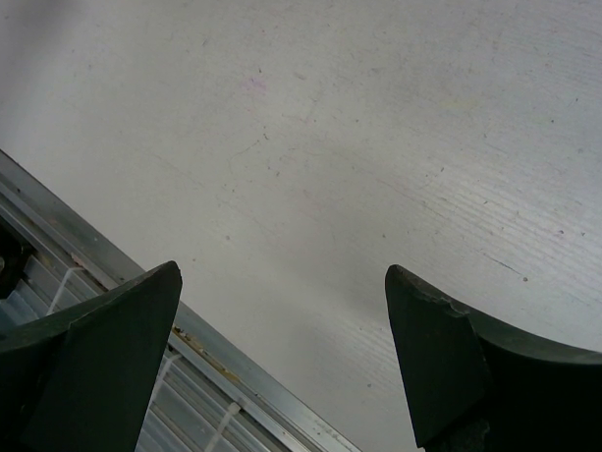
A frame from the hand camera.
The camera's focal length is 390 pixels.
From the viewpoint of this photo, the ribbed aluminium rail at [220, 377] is 0.309m away.
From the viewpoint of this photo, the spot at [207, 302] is 0.318m away.
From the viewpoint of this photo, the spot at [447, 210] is 0.255m away.
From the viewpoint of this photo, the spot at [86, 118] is 0.392m away.
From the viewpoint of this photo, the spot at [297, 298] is 0.288m away.
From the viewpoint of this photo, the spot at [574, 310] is 0.223m away.
